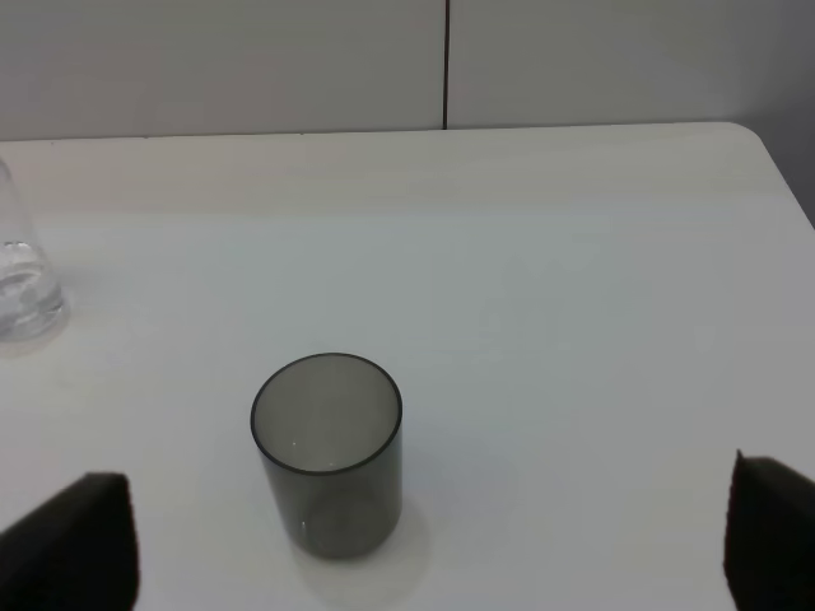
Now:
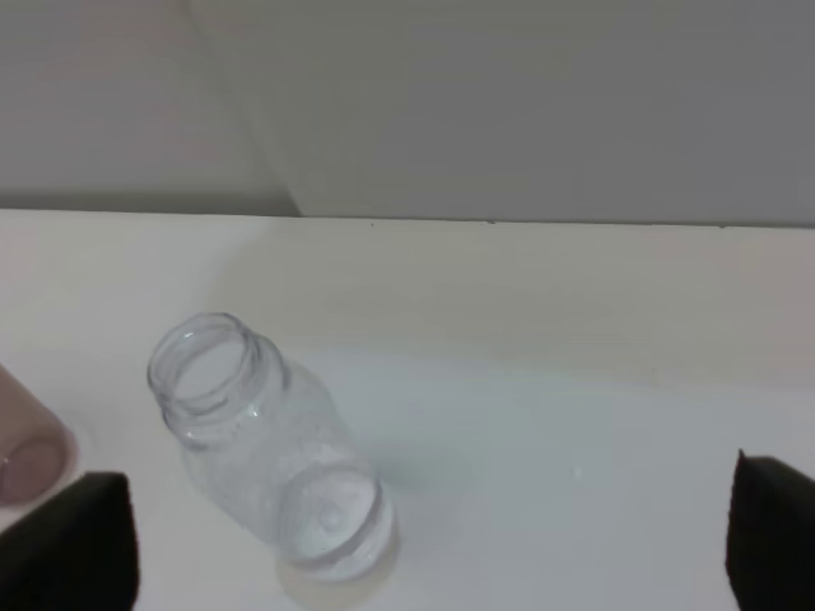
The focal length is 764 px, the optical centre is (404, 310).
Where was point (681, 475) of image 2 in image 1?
[248, 257]
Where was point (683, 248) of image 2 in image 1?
[253, 149]
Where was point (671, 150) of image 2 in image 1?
[231, 77]
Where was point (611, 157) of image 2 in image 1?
[194, 84]
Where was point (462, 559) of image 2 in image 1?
[100, 322]
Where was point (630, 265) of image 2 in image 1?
[220, 160]
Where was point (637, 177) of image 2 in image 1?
[215, 100]
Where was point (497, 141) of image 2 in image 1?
[112, 75]
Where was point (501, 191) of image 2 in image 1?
[123, 119]
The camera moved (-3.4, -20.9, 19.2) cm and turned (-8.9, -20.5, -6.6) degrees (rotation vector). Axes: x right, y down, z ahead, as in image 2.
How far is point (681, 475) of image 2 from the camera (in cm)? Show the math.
Match in image 1: (248, 257)
Lens distortion: small
With the camera's turn undone = (248, 257) rotated by (8.9, 20.5, 6.6) degrees = (538, 133)
Disparity in y = 133 - 475 = -342 px
Pixels from centre = 133 - 310 = -177 px
Depth = (focal length * move down - pixels from centre * move ahead) / disparity = (764 * (-20.9) - (-177) * 19.2) / (-342) = (-15967.6 - (-3398.4)) / (-342) = -12569.2 / (-342) = 36.8 cm
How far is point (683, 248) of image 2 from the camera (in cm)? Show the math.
Match in image 1: (253, 149)
Lens distortion: small
With the camera's turn undone = (253, 149) rotated by (8.9, 20.5, 6.6) degrees = (556, 18)
Disparity in y = 18 - 248 = -230 px
Pixels from centre = 18 - 310 = -292 px
Depth = (focal length * move down - pixels from centre * move ahead) / disparity = (764 * (-20.9) - (-292) * 19.2) / (-230) = (-15967.6 - (-5606.4)) / (-230) = -10361.2 / (-230) = 45.0 cm
